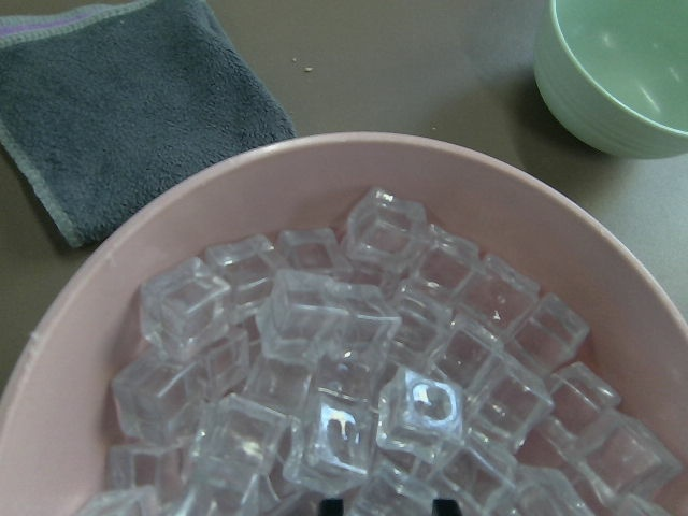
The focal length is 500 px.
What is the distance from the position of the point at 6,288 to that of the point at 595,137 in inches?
12.06

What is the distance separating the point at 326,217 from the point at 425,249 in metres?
0.039

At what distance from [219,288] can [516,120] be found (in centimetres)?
23.0

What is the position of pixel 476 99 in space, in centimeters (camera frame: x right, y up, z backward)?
(8.2, 9.9, -31.2)

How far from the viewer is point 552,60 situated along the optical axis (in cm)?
27.6

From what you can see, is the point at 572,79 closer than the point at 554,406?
No

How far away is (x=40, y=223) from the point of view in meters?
0.226

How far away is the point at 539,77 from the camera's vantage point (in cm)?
29.8

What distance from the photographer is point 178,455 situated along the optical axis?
0.156 meters

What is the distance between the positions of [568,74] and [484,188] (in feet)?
0.455

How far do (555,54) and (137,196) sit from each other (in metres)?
0.230

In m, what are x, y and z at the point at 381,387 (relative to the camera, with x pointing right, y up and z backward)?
(0.012, -0.045, -0.172)

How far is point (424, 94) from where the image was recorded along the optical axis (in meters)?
0.304

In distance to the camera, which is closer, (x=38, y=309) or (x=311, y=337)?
(x=311, y=337)

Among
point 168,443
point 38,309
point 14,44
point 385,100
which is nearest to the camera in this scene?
point 168,443

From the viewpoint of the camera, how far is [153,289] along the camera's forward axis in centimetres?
15.3

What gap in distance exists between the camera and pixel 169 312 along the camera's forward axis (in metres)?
0.156

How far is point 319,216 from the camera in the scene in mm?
183

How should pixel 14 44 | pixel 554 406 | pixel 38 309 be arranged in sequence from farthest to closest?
pixel 14 44, pixel 38 309, pixel 554 406

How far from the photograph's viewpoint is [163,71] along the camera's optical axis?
260mm

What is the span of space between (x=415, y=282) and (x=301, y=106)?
14.5 cm

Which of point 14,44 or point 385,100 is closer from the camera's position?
point 14,44

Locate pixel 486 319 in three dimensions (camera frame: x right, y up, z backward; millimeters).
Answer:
(53, -24, -188)
